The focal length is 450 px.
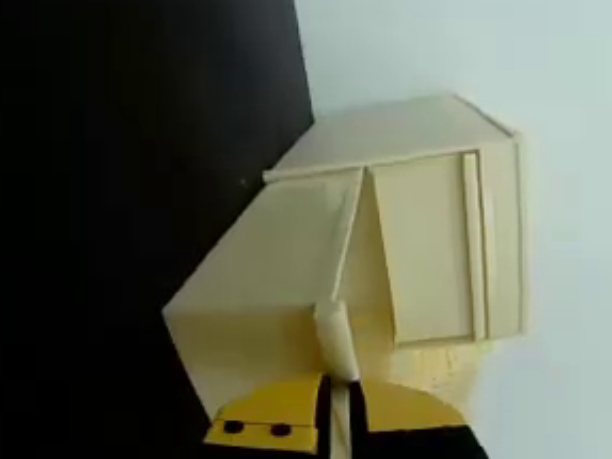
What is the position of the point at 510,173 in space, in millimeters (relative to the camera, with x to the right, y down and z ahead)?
(88, -23, 179)

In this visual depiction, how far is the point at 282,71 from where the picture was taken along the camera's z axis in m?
0.275

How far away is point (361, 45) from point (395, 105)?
59 mm

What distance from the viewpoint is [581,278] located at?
1.247ft

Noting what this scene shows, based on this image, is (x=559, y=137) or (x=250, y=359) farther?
(x=559, y=137)

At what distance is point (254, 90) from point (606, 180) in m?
0.322

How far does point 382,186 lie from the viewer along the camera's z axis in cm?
19.6

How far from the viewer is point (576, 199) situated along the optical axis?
1.155 ft

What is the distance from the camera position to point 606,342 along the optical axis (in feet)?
1.324

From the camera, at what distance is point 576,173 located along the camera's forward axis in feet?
1.128

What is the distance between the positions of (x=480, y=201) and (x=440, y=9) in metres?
0.211

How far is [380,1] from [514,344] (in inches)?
13.95

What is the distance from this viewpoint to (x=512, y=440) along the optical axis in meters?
0.475

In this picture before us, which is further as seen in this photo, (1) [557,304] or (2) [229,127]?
(1) [557,304]

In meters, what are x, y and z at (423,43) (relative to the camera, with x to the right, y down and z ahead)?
(0.092, -0.147, 0.329)

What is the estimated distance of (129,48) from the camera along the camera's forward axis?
4.22 inches

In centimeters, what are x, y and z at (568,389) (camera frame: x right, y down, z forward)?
(29.3, 19.5, 43.4)

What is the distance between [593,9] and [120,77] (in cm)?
37.0

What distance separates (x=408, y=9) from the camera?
1.054 feet

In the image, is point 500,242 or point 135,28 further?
point 500,242

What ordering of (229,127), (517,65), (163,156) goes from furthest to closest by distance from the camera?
(517,65)
(229,127)
(163,156)

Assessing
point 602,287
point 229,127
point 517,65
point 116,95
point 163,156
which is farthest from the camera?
point 602,287

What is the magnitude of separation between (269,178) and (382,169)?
5.4 cm
